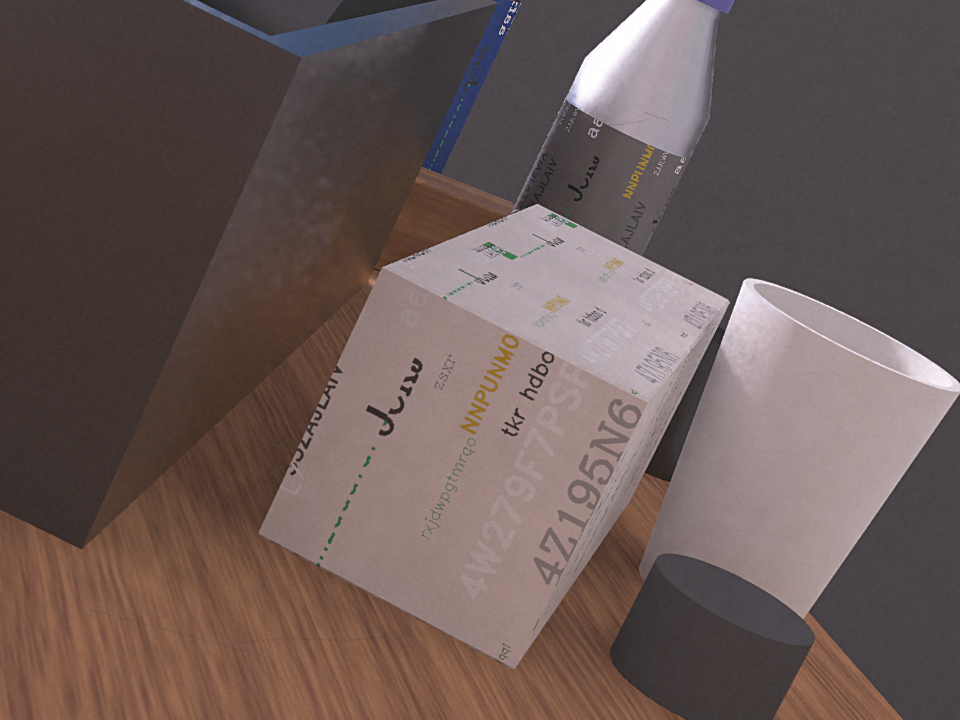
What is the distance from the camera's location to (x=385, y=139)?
2.354ft

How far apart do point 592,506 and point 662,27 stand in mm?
336

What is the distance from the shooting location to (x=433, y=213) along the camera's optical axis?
3.044 ft

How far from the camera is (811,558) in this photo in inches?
26.21

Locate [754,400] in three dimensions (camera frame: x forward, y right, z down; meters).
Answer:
(0.656, 0.078, 0.012)

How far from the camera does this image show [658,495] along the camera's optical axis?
0.791 m

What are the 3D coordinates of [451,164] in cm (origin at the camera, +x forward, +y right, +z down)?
(316.4, -3.9, -26.9)

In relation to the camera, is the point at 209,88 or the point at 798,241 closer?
the point at 209,88

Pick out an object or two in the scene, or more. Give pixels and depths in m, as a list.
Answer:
- cap [710, 643]: 0.581 m

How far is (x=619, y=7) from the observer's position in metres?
3.091

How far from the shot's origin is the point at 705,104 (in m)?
0.855

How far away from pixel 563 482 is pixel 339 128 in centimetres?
11.5

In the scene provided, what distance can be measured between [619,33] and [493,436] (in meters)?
0.335

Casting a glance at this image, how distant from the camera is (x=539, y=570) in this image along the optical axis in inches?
21.90

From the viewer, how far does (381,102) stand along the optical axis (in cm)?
66.1

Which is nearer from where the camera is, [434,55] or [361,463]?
[361,463]

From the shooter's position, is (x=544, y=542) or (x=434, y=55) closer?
(x=544, y=542)

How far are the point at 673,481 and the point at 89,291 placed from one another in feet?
0.786
